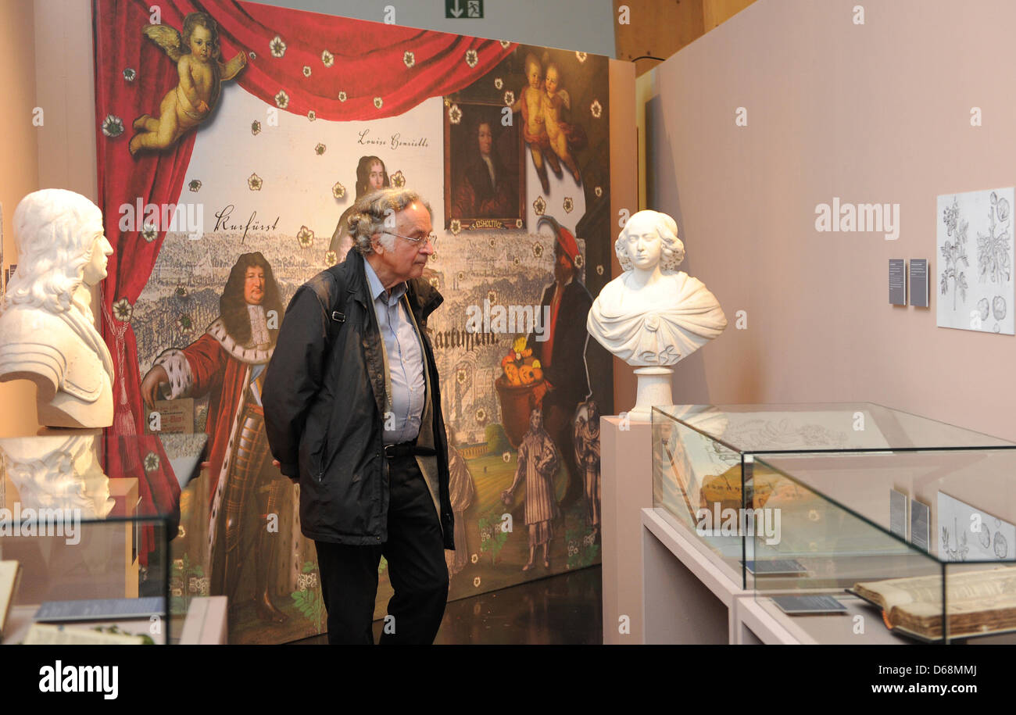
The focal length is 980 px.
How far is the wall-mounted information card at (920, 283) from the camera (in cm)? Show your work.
Endpoints: (919, 259), (919, 307)
Physical size ≈ 17.8 cm
Size in the image = 307 - 259 = 48 px
Distance from the camera = focal length * physical size / size in the image = 980 * 17.8 / 48 = 363.4 cm
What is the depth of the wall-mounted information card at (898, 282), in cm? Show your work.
Endpoints: (897, 258), (897, 306)
Physical size ≈ 18.2 cm
Size in the image = 306 - 258 = 48 px
Distance from the camera = focal length * physical size / size in the image = 980 * 18.2 / 48 = 371.6 cm
